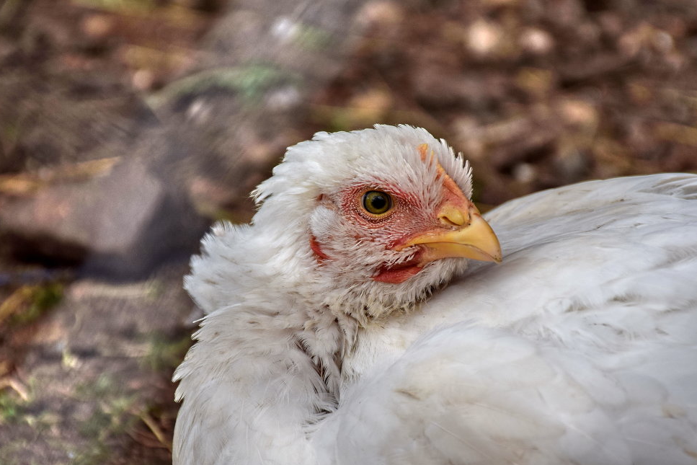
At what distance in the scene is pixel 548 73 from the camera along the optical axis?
389 cm

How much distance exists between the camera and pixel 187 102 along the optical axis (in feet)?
11.3

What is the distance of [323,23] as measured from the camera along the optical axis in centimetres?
356

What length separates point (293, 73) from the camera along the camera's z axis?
3503mm

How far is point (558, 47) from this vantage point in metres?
4.04

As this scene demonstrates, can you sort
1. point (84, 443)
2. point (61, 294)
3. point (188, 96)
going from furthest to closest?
point (188, 96), point (61, 294), point (84, 443)

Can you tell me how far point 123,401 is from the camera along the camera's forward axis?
2541 millimetres

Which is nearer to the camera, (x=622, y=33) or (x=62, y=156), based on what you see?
(x=62, y=156)

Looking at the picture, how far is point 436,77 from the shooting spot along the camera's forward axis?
12.7 feet

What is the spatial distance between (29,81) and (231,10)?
40.3 inches

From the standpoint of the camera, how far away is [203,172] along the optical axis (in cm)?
319

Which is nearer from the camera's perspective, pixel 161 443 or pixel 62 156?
pixel 161 443

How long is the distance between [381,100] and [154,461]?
2.05 metres

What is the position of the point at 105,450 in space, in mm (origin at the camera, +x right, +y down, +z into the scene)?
(-736, 661, 2372)

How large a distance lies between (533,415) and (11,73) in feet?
10.8

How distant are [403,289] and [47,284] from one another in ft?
6.05

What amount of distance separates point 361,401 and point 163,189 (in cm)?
175

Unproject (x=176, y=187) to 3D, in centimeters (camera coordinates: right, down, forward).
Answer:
(-67, -18, 307)

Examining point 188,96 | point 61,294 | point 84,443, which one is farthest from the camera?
point 188,96

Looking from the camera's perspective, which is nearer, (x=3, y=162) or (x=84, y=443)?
(x=84, y=443)

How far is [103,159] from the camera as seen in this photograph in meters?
3.29

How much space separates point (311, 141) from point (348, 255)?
277mm

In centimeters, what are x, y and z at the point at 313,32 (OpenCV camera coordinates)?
(-16, -89, 348)
